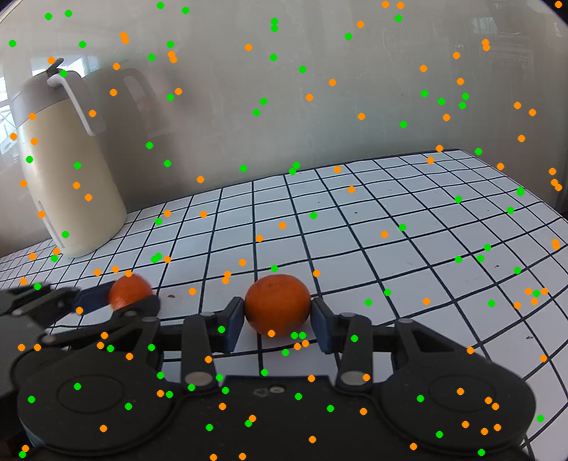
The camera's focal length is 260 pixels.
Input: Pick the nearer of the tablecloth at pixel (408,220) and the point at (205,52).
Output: The tablecloth at pixel (408,220)
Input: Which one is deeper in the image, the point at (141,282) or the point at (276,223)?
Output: The point at (276,223)
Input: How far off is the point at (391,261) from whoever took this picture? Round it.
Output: Around 0.21 m
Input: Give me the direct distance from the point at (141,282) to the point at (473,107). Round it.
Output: Around 0.60 m
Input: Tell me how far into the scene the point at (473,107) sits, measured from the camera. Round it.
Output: Around 0.36 m
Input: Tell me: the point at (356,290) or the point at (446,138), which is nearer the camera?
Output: The point at (356,290)
